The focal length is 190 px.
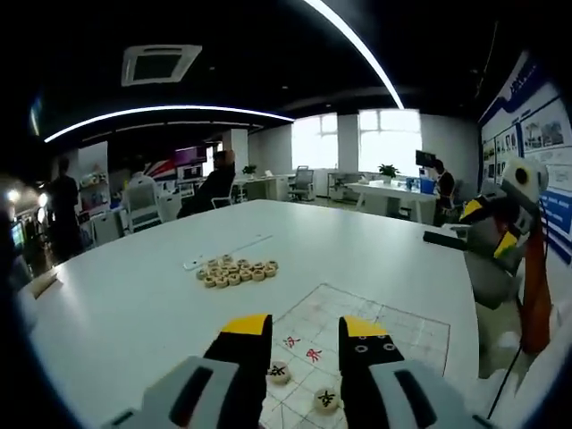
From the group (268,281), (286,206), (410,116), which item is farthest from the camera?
(410,116)

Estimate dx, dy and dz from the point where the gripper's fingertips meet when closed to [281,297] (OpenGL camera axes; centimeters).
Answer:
(-2.9, -6.3, -19.1)

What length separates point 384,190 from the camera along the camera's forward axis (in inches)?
79.96

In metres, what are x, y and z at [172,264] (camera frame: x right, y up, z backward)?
(-0.331, -0.087, -0.412)

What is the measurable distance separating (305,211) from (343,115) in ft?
15.664

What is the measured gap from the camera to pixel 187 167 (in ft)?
8.958

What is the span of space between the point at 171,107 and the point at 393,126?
5040 millimetres

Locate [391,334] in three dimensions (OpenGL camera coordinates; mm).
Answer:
(130, -144, -214)

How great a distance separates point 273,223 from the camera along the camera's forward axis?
2.370ft

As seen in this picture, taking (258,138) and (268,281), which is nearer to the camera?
(268,281)

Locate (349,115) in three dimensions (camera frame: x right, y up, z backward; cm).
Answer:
(136.0, 310.6, -427.4)

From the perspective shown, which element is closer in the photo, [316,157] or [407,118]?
[407,118]

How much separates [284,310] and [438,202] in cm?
334.5

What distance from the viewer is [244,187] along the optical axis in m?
4.305

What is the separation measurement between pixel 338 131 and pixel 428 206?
3.358m

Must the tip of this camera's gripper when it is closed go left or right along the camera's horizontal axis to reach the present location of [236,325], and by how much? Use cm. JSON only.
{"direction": "left", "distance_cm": 3.1}

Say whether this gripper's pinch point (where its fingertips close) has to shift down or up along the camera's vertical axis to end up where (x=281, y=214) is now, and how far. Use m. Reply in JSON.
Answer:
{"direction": "up", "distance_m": 0.130}

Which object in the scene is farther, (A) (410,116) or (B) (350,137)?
(B) (350,137)

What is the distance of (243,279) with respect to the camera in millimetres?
359

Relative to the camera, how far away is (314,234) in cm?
60.5

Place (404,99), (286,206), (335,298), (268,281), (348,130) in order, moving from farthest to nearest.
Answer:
(348,130) > (404,99) > (286,206) > (268,281) > (335,298)

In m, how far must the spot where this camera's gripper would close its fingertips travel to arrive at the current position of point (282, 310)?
0.175

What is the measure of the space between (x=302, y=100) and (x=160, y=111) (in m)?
3.557

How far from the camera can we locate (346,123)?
4.414 meters

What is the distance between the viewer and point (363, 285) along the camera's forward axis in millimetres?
336

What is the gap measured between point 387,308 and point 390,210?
3077 millimetres

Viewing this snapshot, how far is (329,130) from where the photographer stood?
4778 millimetres
